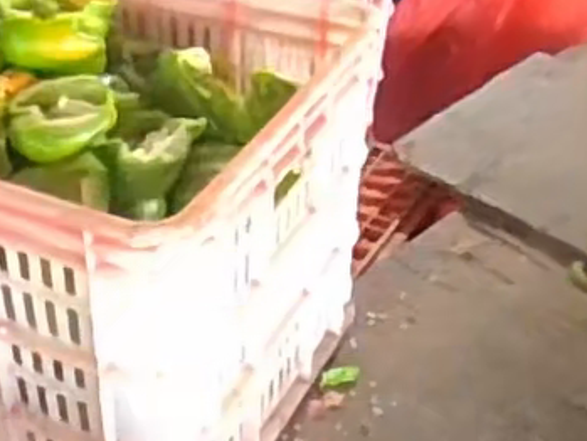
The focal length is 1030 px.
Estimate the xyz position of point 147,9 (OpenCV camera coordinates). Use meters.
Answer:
(-0.124, -0.178, 0.862)

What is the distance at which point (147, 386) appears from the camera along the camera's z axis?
2.039ft

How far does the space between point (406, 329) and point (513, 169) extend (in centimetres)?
26.3

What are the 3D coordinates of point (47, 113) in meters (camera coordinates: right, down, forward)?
(-0.153, -0.066, 0.630)

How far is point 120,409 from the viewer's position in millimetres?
626

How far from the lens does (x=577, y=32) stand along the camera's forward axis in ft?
4.763

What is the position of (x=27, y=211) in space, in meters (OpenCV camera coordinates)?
(-0.147, -0.005, 0.557)

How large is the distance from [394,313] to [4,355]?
39.6 centimetres

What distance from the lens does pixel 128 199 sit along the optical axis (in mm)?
643

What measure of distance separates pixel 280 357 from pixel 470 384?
0.613 feet

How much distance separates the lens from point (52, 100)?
2.151 ft

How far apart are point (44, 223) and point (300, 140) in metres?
0.182

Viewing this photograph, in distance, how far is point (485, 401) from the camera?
2.871 feet

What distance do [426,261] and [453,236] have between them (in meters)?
0.047

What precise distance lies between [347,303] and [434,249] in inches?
6.36

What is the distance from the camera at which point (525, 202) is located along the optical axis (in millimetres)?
1086

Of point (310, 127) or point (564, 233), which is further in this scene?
point (564, 233)

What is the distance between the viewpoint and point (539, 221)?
1088mm

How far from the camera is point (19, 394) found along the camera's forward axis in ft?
2.168
